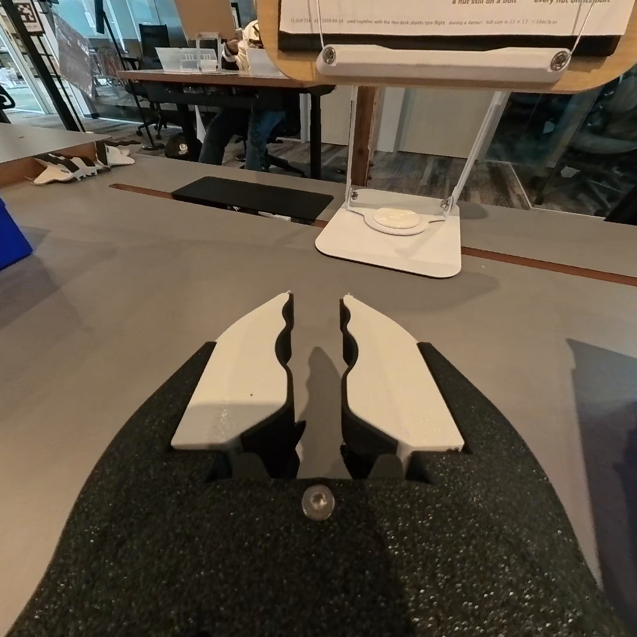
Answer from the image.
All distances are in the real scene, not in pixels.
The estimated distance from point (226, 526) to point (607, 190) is 3202 millimeters.
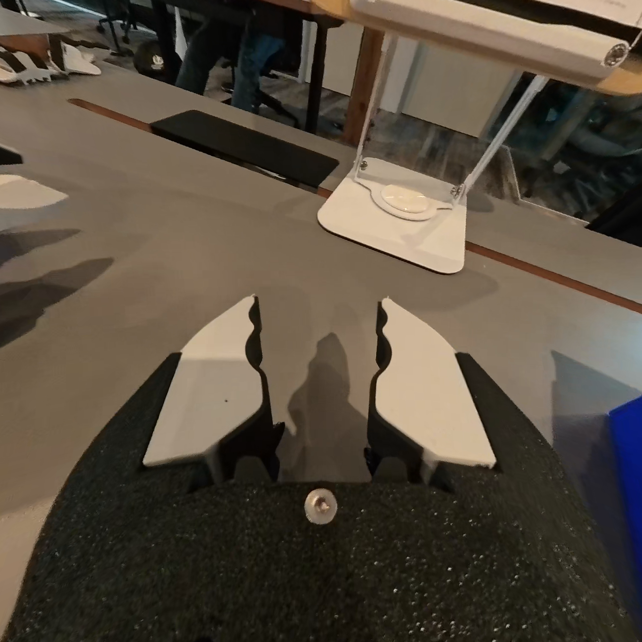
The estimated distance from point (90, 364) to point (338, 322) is 166 millimeters.
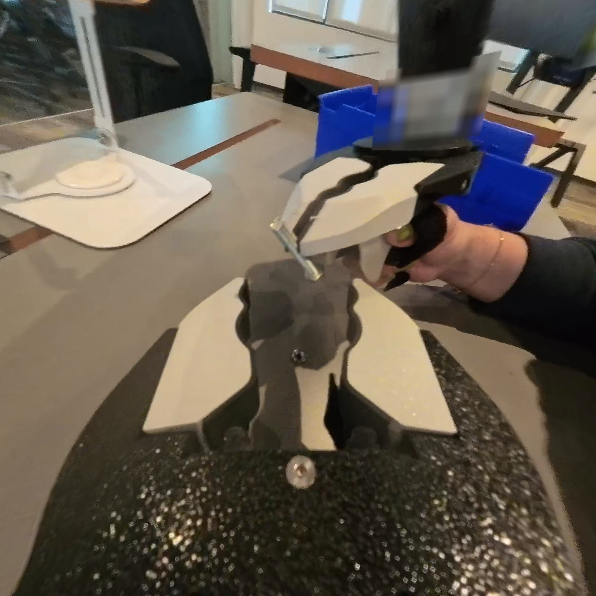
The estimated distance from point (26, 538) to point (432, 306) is 307 millimeters.
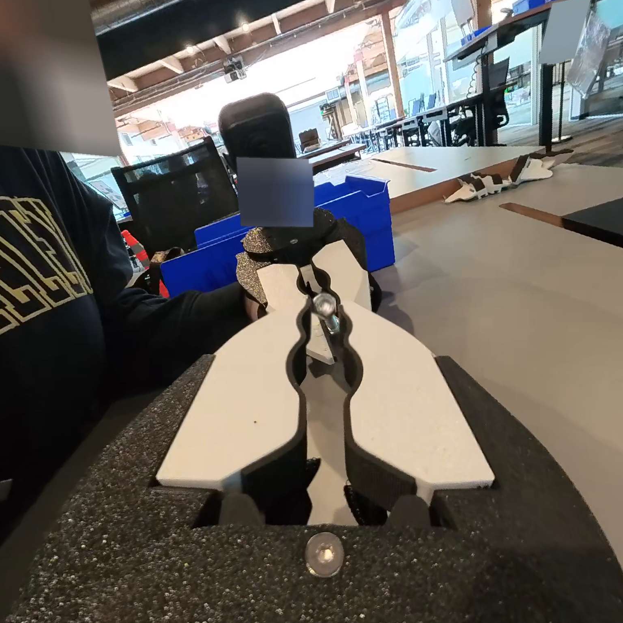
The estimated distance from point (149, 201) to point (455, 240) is 1406 millimeters.
